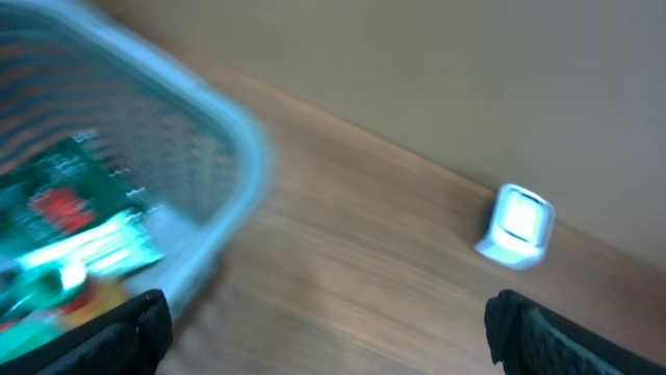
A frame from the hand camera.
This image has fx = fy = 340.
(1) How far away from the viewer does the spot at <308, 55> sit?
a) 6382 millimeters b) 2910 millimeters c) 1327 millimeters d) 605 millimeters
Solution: d
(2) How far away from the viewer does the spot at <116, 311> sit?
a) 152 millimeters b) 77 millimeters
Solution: b
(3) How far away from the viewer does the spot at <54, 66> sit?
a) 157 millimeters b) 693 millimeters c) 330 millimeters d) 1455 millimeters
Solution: c
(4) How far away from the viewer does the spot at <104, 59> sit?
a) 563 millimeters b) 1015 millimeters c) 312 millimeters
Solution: c
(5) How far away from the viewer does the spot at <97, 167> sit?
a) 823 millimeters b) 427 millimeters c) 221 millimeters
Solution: b
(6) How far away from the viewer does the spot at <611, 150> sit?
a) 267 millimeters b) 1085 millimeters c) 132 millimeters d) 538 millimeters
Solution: d
